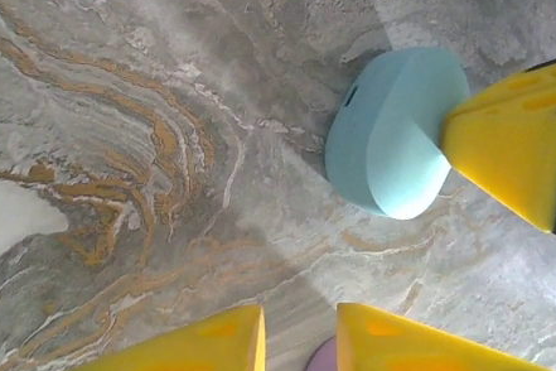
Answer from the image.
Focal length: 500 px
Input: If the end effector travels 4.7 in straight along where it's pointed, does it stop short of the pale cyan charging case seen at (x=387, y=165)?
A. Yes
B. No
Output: B.
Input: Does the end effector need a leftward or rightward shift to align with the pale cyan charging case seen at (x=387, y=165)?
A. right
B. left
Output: A.
